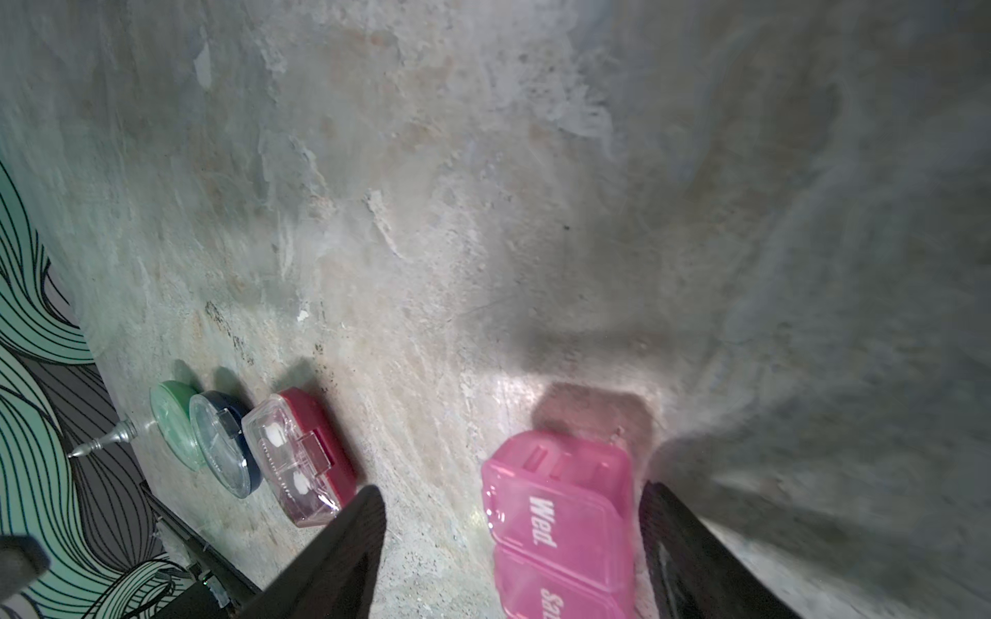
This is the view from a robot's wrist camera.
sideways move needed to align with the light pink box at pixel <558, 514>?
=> right 14 mm
